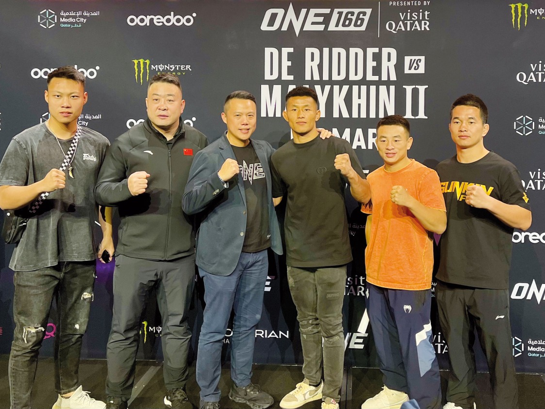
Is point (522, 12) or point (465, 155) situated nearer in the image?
point (465, 155)

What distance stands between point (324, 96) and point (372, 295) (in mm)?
1478

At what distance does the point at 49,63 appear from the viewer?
129 inches

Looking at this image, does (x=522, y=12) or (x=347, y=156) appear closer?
(x=347, y=156)

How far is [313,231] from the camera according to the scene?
2545mm

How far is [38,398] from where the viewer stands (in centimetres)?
275

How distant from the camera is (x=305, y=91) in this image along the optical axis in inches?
99.4

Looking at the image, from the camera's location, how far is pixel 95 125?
328 cm

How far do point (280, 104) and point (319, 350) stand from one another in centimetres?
175

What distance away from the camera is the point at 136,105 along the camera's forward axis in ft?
10.7

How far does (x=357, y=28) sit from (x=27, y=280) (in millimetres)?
2703

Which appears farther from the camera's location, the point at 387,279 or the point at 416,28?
the point at 416,28

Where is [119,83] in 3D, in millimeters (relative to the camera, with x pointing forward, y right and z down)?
(3245, -1156, -917)

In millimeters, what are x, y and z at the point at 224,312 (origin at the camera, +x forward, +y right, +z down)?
(2510, -282, 637)

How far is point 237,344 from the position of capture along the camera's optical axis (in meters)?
2.64

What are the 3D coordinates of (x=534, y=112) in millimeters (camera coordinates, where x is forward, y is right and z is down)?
(3021, 1862, -653)

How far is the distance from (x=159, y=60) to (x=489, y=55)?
240cm

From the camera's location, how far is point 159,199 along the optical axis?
2.53 m

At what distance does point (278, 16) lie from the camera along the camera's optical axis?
3.14 metres

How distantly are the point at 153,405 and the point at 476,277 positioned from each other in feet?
6.92

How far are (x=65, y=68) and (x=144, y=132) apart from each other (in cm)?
57
